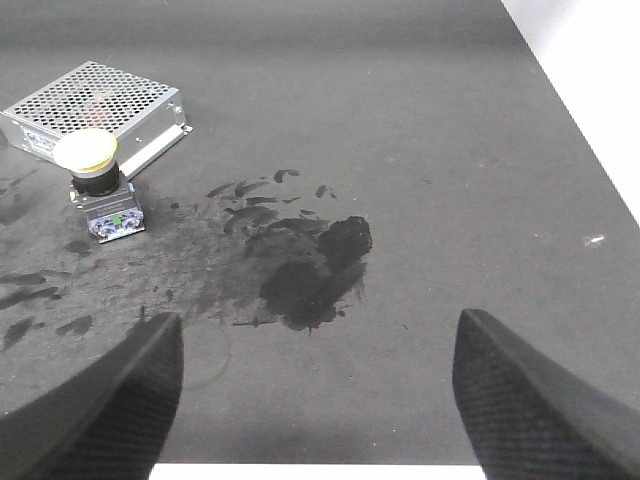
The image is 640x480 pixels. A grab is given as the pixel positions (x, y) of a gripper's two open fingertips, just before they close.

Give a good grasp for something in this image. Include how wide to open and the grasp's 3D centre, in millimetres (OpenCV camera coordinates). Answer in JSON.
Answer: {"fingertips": [[38, 195], [157, 170]], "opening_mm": 77, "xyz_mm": [-150, -29, 340]}

